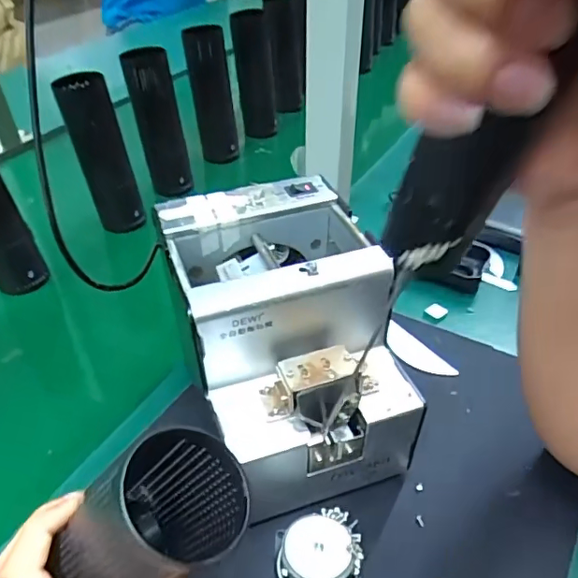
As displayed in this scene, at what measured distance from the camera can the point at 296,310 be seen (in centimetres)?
31.4

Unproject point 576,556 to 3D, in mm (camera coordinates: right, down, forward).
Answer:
(186, 172, 317)

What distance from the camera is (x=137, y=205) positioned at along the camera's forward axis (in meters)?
0.65

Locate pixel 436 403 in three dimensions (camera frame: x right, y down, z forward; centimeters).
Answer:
(11.9, 9.4, 41.3)

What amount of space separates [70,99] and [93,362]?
0.30 m

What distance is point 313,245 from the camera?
0.39 metres

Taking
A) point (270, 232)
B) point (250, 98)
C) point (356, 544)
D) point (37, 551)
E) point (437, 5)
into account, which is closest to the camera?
point (437, 5)

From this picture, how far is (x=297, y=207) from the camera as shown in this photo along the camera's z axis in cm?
36.7

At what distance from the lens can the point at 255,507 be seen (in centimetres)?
31.9

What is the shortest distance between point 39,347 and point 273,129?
0.52m

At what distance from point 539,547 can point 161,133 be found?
1.978 ft

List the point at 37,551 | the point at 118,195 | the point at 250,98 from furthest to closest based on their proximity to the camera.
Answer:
the point at 250,98, the point at 118,195, the point at 37,551

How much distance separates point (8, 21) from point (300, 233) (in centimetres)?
209.6

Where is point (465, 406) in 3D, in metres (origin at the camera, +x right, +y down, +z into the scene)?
(0.143, 0.096, 0.413)

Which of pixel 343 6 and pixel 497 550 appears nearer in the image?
pixel 497 550

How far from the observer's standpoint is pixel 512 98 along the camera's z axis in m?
0.15

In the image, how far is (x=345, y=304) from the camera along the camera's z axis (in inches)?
12.62

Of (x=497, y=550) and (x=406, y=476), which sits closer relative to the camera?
(x=497, y=550)

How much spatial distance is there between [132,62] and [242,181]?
0.835ft

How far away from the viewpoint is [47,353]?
58.9cm

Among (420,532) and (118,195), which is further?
(118,195)

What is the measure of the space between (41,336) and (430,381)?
0.43 metres

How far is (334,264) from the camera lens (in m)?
0.31
